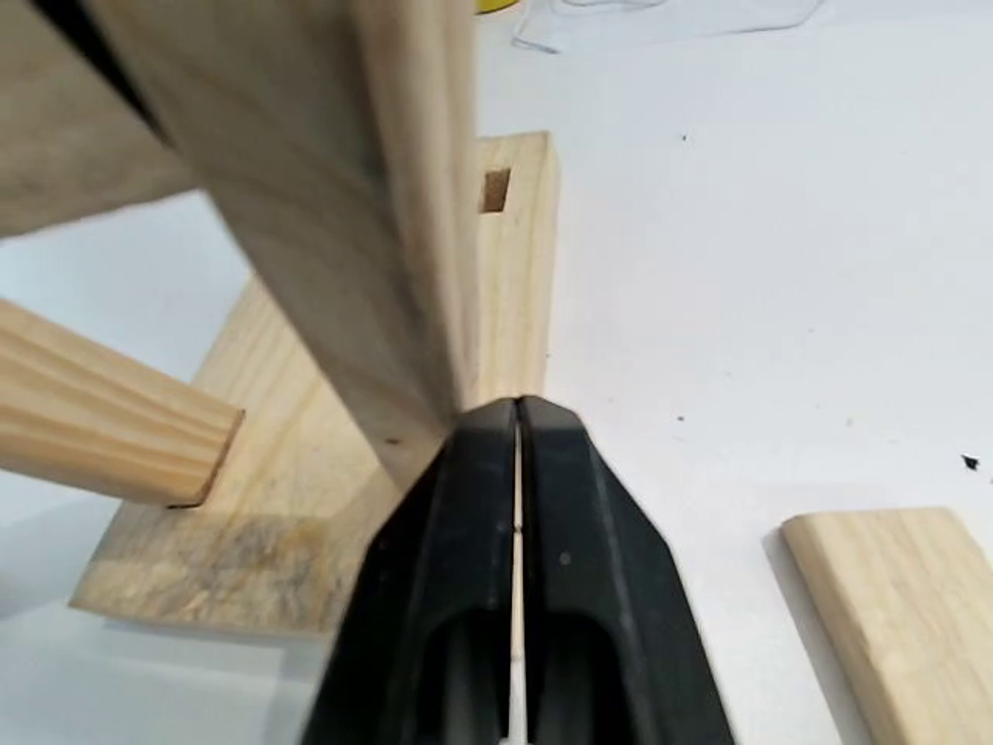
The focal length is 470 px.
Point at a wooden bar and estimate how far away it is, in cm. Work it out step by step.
Location: (95, 419)
Edges: (64, 483), (123, 356)
Size in the image = sqrt((123 - 64)**2 + (483 - 356)**2) = 140 px
True size ~ 3.4 cm
Distance = focal length * true size / size in the image = 470 * 3.4 / 140 = 11.4 cm
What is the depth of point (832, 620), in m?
0.118
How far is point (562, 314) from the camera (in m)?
0.201
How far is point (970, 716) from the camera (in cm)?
9.4
